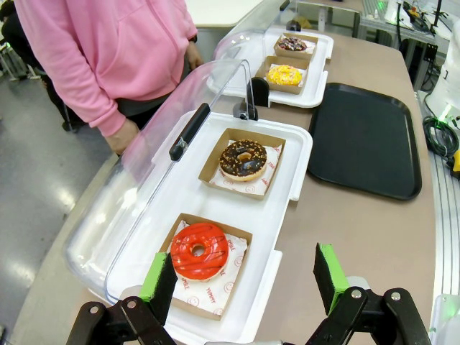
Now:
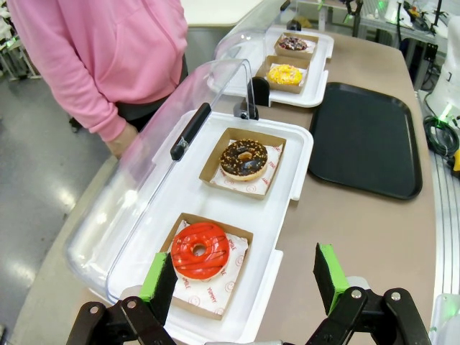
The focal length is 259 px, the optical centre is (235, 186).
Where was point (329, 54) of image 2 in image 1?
[329, 55]
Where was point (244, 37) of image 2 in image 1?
[243, 38]
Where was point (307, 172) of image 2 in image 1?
[307, 172]
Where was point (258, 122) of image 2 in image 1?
[257, 123]
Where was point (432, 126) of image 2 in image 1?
[431, 126]
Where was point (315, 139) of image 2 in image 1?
[314, 139]
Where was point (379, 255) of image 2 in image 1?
[379, 255]
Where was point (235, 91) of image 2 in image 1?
[234, 92]
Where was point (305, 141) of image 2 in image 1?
[305, 141]
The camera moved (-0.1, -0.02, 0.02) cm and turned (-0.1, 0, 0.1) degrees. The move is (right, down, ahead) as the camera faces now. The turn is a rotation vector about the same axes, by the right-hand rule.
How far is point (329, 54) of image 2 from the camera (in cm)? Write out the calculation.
In image 1: (329, 55)
Lens distortion: too large to triangulate
Depth ≈ 71.6 cm
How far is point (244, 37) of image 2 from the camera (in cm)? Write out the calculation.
In image 1: (243, 38)
Lens distortion: too large to triangulate
Depth ≈ 57.4 cm
